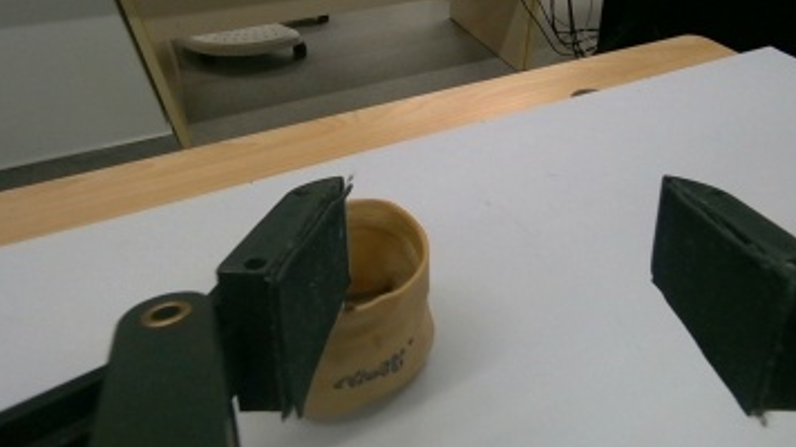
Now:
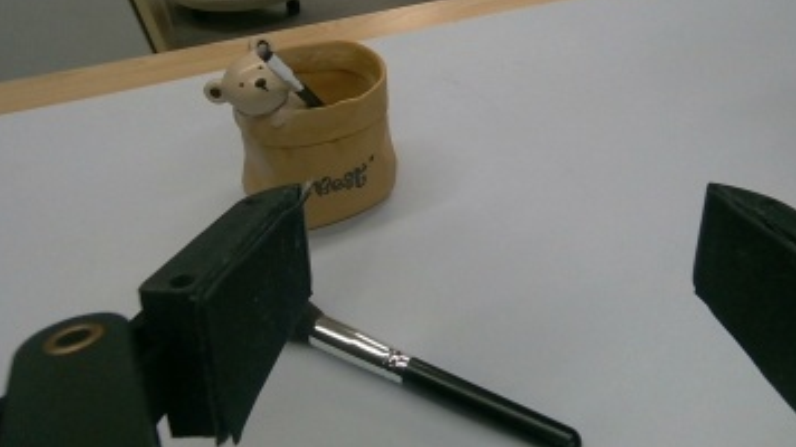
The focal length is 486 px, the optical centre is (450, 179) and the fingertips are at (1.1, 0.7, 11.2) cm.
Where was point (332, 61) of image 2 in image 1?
[364, 220]
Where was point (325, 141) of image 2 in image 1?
[364, 340]
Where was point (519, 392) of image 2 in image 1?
out of view
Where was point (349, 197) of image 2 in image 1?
[383, 382]
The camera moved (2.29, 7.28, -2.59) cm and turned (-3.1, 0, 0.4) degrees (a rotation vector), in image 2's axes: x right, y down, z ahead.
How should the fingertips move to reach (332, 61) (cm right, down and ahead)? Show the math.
Same point in image 1: (364, 220)
Lens distortion: small
Without the rotation = (364, 220) rotated by (3.1, 0, -0.4) degrees = (364, 194)
Parallax in y = 194 - 61 = 133 px
Pixels from centre = 194 - 179 = 15 px
Depth = (focal length * move down - pixels from centre * move ahead) / parallax = (486 * 7.28 - 15 * (-2.59)) / 133 = (3538.08 - (-38.85)) / 133 = 3576.93 / 133 = 26.9 cm
Right of the camera = (x - centre x) * depth / focal length = (332 - 450) * 26.9 / 486 = -6.5 cm
Down from the camera = (y - centre y) * depth / focal length = (61 - 179) * 26.9 / 486 = -6.5 cm
From the fingertips = (right, down, depth) - fingertips = (-6.5, -6.5, 26.9) - (1.1, 0.7, 11.2) = (-7.6, -7.2, 15.7) cm
Is that point where the fingertips would close? no
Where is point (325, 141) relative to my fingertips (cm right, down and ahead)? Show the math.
Same point in image 1: (364, 340)
Lens distortion: small
Without the rotation = (364, 340) rotated by (3.1, 0, -0.4) degrees = (366, 312)
Parallax in y = 312 - 141 = 171 px
Pixels from centre = 312 - 179 = 133 px
Depth = (focal length * move down - pixels from centre * move ahead) / parallax = (486 * 7.28 - 133 * (-2.59)) / 171 = (3538.08 - (-344.47)) / 171 = 3882.55 / 171 = 22.7 cm
Right of the camera = (x - centre x) * depth / focal length = (325 - 450) * 22.7 / 486 = -5.8 cm
Down from the camera = (y - centre y) * depth / focal length = (141 - 179) * 22.7 / 486 = -1.8 cm
From the fingertips = (right, down, depth) - fingertips = (-5.8, -1.8, 22.7) - (1.1, 0.7, 11.2) = (-6.9, -2.5, 11.5) cm
Is that point where the fingertips would close? no
